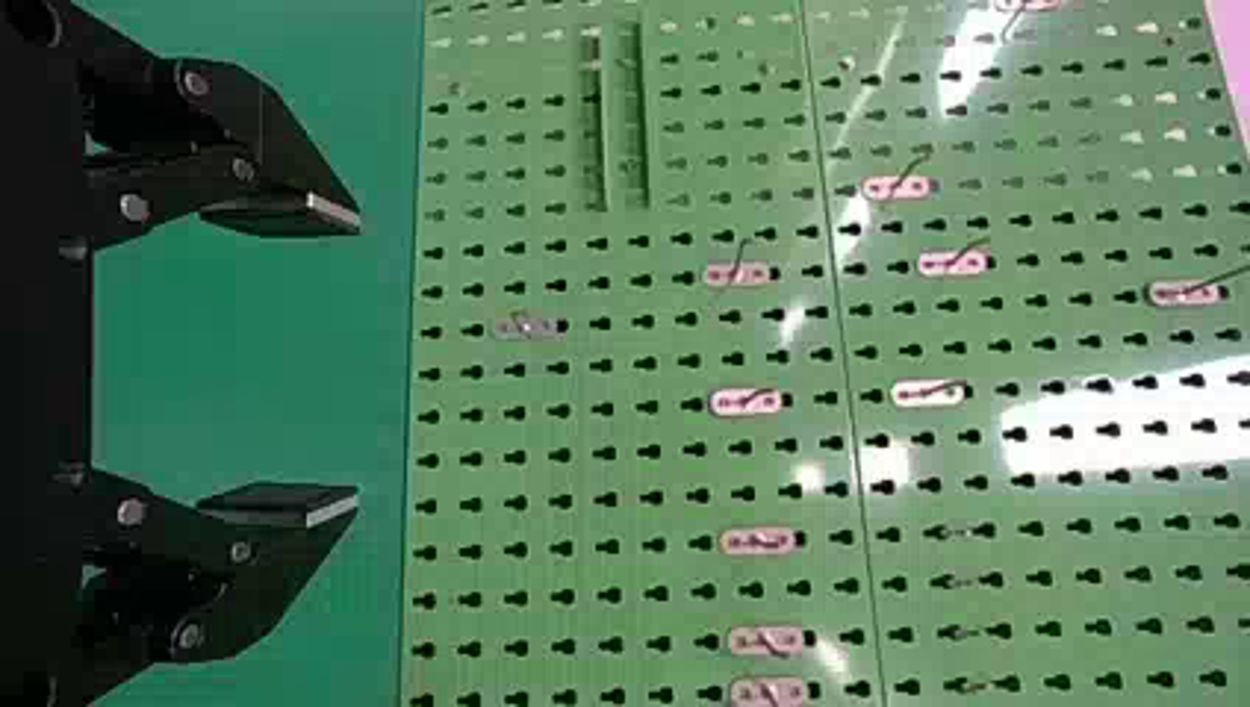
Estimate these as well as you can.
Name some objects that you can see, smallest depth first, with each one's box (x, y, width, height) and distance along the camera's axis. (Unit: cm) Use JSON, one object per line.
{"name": "pink pegboard hook", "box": [728, 625, 77, 32], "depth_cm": 67.4}
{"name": "pink pegboard hook", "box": [719, 527, 80, 30], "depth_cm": 69.8}
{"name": "pink pegboard hook", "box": [710, 389, 74, 29], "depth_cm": 73.4}
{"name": "pink pegboard hook", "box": [1147, 280, 76, 29], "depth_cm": 73.5}
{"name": "green metal pegboard", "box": [404, 0, 846, 707], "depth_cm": 74.3}
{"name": "pink pegboard hook", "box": [705, 262, 67, 27], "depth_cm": 76.9}
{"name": "pink pegboard hook", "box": [861, 177, 74, 23], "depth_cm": 78.4}

